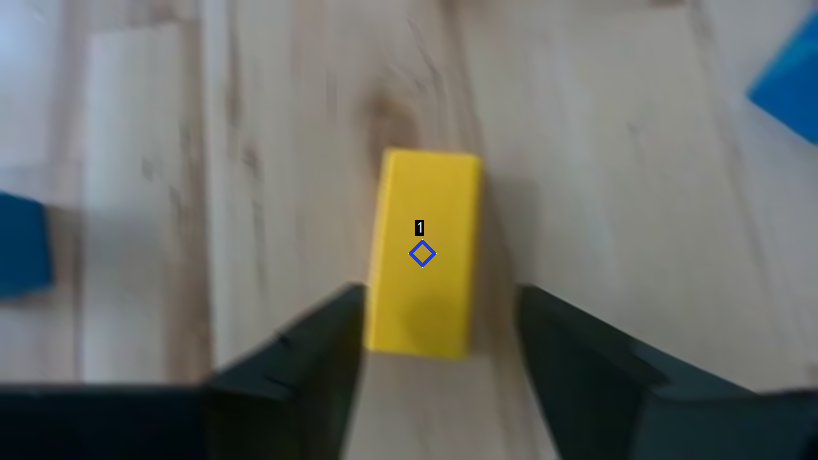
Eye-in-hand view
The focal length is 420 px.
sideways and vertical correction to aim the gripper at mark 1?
Left: 0.7 cm, up: 1.1 cm.
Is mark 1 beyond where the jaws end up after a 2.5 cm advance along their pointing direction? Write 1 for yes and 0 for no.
0
